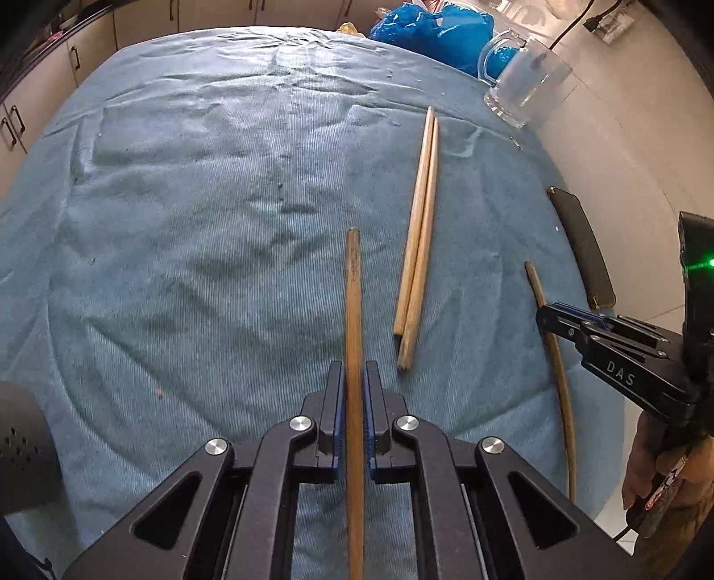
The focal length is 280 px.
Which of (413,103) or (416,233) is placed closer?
(416,233)

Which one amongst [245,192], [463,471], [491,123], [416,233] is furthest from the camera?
[491,123]

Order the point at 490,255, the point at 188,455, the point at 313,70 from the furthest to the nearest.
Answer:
the point at 313,70, the point at 490,255, the point at 188,455

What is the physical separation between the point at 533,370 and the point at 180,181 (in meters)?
0.271

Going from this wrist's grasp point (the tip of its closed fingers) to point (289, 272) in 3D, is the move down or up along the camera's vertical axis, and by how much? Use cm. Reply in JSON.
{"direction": "up", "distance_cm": 4.8}

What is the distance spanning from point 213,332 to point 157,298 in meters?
0.036

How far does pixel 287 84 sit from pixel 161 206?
16.2 centimetres

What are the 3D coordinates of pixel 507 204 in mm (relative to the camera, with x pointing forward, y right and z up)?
(217, 143, 88)

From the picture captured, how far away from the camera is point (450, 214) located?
0.185 m

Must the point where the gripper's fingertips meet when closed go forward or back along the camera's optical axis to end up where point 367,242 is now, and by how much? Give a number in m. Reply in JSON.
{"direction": "forward", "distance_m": 0.026}

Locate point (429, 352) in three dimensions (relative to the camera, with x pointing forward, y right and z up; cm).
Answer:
(14.6, 4.2, -3.0)

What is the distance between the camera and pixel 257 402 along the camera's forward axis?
112 mm

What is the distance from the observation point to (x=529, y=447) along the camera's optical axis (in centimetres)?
14.5

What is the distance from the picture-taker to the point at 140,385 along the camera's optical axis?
0.096m

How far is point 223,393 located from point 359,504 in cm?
8.1

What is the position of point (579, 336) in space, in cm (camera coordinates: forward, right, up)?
(13.7, 15.1, -2.5)

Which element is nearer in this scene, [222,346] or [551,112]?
[222,346]

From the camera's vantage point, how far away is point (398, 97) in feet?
0.742

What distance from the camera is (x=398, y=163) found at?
187 mm

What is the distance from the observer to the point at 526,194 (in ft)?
0.780

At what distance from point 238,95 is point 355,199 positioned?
0.485ft

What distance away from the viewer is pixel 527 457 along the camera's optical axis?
14.2 cm

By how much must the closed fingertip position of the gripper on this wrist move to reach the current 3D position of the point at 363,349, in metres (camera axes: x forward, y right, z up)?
(0.005, 0.005, 0.009)

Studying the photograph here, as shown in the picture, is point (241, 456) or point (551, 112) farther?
point (551, 112)

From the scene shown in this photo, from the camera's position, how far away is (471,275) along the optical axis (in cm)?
17.3

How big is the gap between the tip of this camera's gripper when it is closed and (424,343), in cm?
4.3

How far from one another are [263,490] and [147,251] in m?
0.133
